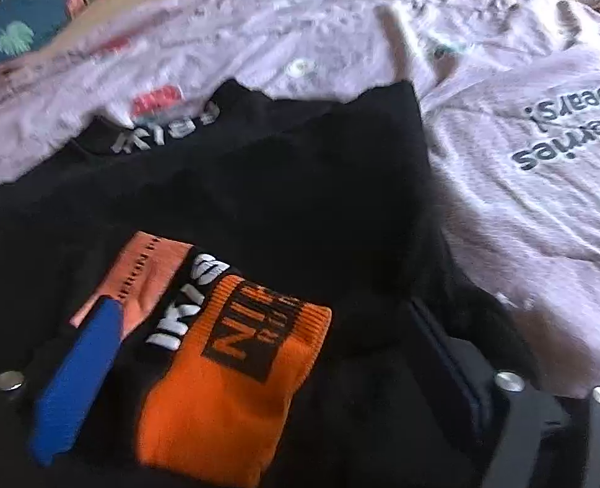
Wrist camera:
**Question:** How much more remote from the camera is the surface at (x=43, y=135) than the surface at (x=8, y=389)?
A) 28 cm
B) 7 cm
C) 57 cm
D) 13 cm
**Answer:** A

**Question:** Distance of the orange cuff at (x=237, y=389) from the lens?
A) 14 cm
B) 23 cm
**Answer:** A

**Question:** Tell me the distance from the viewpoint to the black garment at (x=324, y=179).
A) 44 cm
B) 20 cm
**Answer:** B

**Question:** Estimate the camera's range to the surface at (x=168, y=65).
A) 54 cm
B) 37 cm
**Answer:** B

